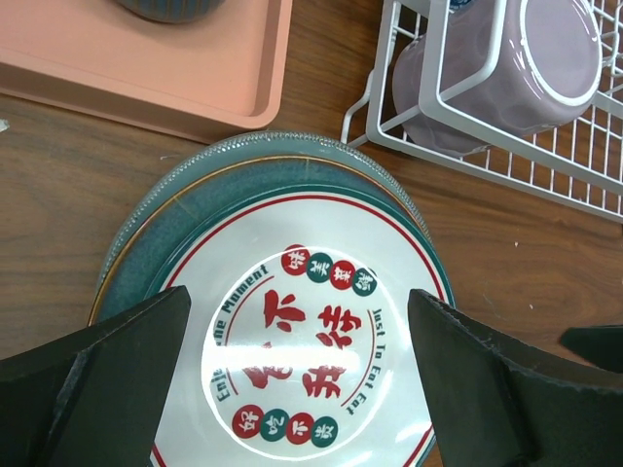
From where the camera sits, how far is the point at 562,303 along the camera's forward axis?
0.394 m

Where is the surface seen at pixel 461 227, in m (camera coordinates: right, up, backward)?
(0.129, 0.008, -0.338)

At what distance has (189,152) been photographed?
9.49 inches

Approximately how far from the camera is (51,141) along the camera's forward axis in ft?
0.687

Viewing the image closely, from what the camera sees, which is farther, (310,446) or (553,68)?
(310,446)

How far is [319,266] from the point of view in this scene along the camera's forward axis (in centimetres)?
22.9

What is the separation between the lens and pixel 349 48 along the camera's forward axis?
295 millimetres

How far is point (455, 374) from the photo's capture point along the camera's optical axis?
0.327 ft

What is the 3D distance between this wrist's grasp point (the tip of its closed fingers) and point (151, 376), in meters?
0.057

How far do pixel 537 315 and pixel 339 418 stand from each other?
0.255m

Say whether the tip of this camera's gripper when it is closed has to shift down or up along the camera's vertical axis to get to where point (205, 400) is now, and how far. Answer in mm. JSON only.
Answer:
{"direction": "down", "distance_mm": 62}

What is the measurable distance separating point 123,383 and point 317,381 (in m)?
0.147

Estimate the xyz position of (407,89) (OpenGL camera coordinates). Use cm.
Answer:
(5.5, 9.0, -23.2)

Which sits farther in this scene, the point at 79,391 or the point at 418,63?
the point at 418,63

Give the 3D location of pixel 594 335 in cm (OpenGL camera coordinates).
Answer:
(17.1, -6.1, -23.2)

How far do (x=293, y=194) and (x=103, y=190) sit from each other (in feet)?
0.368

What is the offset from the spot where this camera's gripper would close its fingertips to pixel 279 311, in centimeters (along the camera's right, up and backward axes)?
(-1.4, -1.9, -7.0)

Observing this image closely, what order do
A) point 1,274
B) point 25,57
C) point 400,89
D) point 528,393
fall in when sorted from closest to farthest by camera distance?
1. point 528,393
2. point 25,57
3. point 1,274
4. point 400,89

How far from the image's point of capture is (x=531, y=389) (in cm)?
6.6

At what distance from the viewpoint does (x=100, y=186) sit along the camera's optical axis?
0.219 m

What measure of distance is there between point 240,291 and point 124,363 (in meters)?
0.111

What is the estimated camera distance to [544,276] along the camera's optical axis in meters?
0.384

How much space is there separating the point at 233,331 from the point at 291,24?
218mm

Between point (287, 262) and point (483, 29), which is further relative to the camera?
point (287, 262)

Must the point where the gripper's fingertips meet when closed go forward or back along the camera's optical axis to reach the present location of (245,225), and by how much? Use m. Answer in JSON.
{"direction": "forward", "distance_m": 0.052}

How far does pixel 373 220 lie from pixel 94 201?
0.163m

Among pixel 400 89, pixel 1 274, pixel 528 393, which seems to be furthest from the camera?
pixel 400 89
